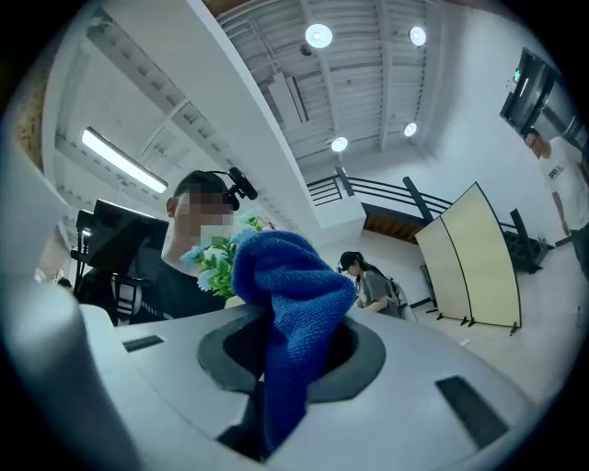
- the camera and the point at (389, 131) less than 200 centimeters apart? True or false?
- False
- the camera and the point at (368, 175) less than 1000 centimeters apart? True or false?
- True
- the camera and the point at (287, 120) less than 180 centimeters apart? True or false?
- False
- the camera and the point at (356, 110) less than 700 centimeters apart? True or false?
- True
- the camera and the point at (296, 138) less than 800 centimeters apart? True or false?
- True
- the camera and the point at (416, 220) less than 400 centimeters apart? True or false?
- True
